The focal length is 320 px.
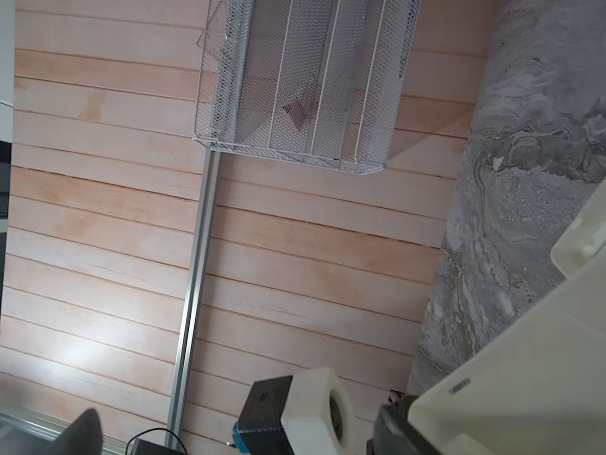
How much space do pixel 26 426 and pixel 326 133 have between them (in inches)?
39.46

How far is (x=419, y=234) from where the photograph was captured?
63.9cm

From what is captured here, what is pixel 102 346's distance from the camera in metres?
0.685

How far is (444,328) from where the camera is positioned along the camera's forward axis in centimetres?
52.5

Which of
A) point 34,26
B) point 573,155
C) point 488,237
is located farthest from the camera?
point 34,26

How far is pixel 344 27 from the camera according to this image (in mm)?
547

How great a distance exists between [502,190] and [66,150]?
81.4cm

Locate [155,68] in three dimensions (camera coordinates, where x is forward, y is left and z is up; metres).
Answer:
(0.631, 0.309, 0.310)

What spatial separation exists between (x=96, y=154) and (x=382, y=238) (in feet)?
2.077

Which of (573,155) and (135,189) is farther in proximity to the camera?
(135,189)

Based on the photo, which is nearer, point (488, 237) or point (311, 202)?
point (488, 237)

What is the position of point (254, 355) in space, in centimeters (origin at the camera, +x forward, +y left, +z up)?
(68.1, 11.2, -26.4)

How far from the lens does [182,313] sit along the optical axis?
67.6cm

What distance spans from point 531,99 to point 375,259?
314 mm

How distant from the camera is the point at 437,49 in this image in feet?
1.988

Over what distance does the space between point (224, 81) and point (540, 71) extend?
1.412 feet

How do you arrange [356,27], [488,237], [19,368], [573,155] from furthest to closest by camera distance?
[19,368]
[356,27]
[488,237]
[573,155]

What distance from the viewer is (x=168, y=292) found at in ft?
2.202

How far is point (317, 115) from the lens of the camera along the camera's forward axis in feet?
1.814

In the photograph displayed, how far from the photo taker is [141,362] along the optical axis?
687 mm

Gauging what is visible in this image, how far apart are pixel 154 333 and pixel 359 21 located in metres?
0.703

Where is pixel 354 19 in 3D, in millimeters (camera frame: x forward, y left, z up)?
(553, -75, 310)

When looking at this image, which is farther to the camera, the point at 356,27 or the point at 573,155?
the point at 356,27
